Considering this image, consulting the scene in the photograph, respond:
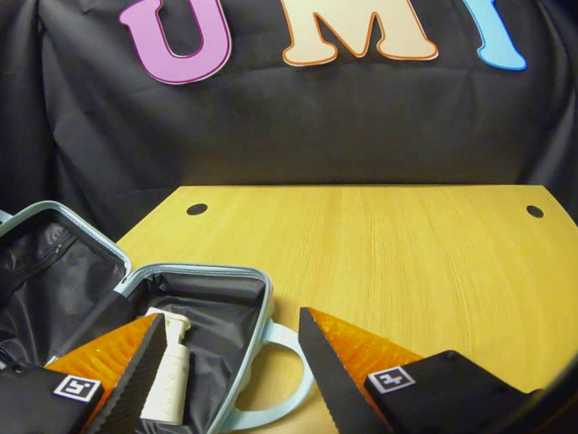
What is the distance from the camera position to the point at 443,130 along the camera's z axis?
1.866 ft

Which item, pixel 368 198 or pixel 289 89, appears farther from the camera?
pixel 368 198

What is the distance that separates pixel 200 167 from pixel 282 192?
250mm

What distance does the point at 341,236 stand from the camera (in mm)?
539

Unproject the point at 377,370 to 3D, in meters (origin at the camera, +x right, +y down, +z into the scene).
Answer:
(0.039, 0.069, 0.089)

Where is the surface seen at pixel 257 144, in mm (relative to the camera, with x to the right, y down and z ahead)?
(-75, -209, 663)

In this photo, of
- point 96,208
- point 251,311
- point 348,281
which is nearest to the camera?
point 251,311

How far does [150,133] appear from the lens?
0.668 metres

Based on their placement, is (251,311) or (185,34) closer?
(251,311)

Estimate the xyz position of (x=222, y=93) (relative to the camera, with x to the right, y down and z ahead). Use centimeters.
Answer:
(-14.9, -34.1, 58.1)

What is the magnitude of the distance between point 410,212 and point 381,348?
1.765 ft

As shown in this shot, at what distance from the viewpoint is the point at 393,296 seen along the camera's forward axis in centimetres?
39.6

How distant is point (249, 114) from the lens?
0.613 meters

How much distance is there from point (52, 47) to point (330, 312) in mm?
1172

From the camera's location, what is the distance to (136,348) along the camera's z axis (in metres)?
0.097

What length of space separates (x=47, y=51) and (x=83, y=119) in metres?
0.370

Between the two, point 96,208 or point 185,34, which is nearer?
point 185,34

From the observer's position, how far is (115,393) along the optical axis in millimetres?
61

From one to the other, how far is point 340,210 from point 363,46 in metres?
0.435

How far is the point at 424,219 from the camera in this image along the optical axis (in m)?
0.554

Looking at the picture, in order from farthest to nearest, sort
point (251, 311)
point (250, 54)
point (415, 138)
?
point (415, 138) > point (250, 54) > point (251, 311)

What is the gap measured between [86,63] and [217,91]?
18.59 inches

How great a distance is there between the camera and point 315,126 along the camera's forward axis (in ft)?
2.025
